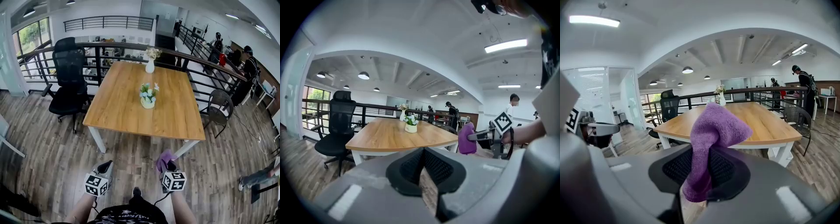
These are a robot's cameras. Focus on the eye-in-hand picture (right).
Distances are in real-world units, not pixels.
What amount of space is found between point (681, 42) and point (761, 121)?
2.012 meters

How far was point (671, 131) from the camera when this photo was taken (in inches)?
19.34

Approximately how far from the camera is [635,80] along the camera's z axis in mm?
2028

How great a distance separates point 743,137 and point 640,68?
335.3 cm

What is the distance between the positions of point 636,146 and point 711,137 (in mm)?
2287

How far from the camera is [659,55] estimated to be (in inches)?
61.54

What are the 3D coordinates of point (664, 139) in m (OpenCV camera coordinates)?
(-0.321, 0.245, 0.609)

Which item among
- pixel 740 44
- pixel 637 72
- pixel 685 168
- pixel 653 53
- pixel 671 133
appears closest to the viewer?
pixel 685 168

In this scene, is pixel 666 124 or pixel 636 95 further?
pixel 636 95

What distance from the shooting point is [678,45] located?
4.276 ft

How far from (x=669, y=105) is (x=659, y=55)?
1498 mm

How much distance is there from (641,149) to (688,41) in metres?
2.627

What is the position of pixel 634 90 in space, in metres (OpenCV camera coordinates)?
(-2.387, -0.740, 2.098)

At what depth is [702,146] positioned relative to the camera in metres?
0.093

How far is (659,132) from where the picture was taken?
21.66 inches

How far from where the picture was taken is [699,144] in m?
0.094

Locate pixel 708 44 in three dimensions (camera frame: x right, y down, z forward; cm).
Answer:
(45.4, -345.9, 292.0)

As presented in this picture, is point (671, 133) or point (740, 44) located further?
point (740, 44)

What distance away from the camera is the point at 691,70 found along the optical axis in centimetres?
308.2

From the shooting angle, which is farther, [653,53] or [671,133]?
[653,53]

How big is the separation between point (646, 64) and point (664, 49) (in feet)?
3.066

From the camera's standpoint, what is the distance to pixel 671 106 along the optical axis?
145.3 centimetres

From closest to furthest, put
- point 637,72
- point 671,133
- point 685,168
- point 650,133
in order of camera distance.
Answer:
point 685,168 < point 671,133 < point 650,133 < point 637,72
